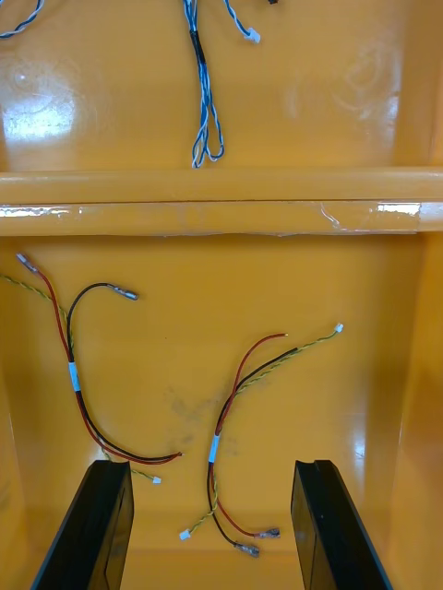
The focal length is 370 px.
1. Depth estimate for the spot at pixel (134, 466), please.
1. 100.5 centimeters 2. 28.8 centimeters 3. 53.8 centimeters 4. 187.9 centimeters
2
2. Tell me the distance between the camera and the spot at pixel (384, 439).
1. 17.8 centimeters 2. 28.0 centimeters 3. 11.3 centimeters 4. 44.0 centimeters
2
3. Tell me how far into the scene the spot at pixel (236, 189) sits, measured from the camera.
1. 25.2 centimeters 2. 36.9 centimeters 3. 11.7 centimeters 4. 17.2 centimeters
4
